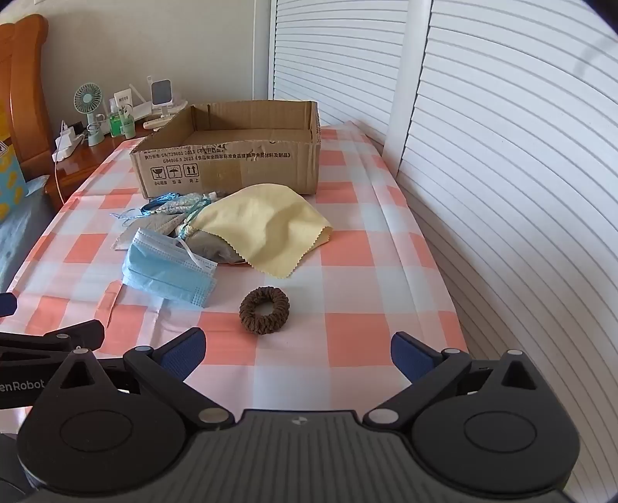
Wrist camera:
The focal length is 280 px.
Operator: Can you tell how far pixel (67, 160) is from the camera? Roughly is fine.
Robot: 630mm
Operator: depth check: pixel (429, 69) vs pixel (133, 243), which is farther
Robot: Pixel (429, 69)
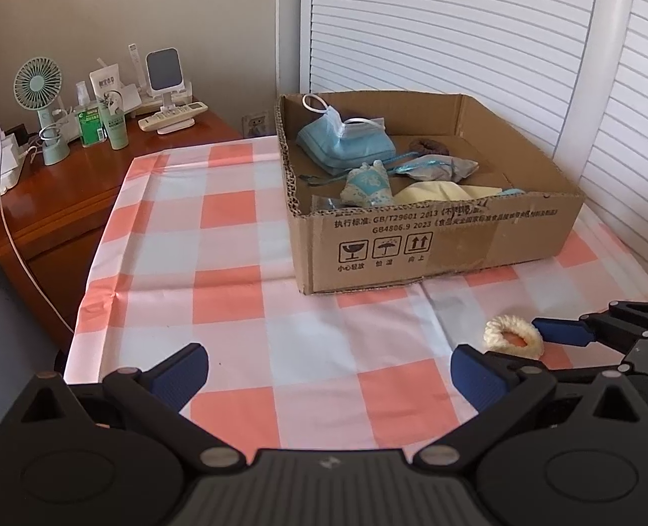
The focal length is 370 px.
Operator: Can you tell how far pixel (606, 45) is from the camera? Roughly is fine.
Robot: 305mm
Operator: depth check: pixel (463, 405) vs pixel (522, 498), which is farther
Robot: Pixel (463, 405)
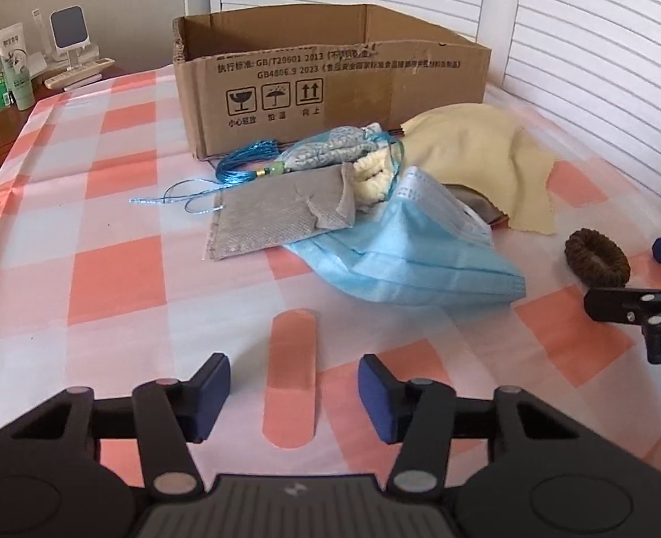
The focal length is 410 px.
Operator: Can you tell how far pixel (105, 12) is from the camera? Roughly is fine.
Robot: 723mm
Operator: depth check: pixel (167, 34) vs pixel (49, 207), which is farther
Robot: Pixel (167, 34)
